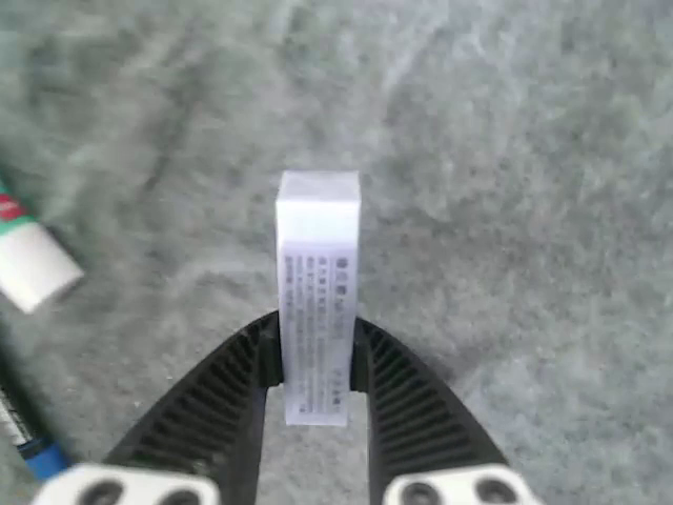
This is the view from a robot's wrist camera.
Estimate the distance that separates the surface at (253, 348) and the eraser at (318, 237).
Just about 3.2cm.
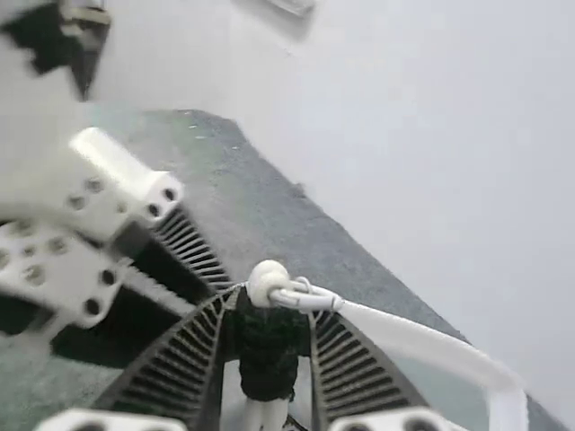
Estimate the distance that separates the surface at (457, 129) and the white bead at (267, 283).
Just about 43.2cm.
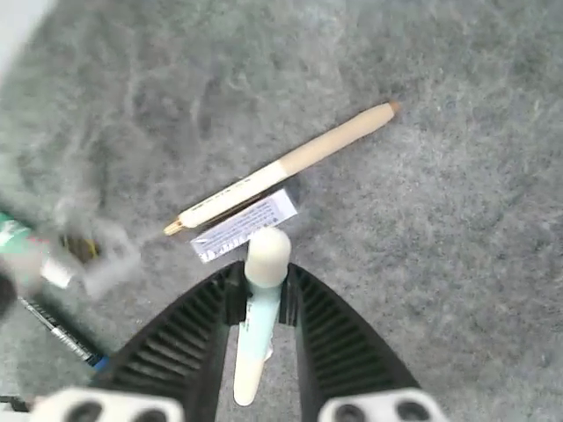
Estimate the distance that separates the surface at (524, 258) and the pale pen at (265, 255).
Just about 17.6cm.
